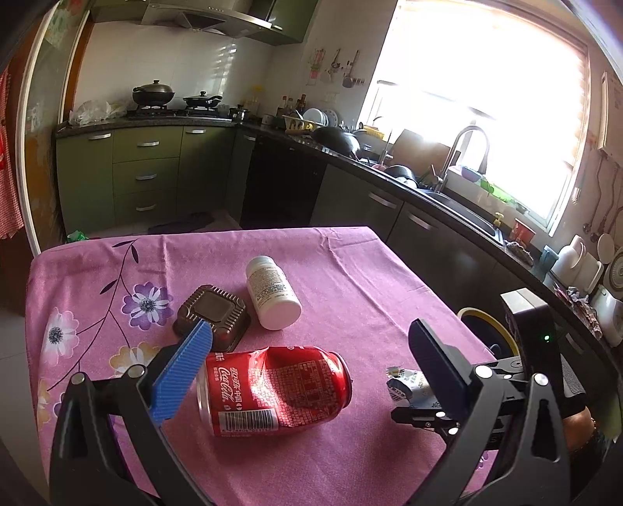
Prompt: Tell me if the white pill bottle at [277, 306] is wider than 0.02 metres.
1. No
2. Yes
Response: 2

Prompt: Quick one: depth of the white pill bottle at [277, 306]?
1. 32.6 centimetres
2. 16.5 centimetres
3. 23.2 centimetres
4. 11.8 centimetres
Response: 3

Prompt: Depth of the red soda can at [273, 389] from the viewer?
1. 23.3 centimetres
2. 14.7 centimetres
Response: 2

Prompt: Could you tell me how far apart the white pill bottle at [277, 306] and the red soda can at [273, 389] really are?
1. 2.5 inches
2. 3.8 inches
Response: 2

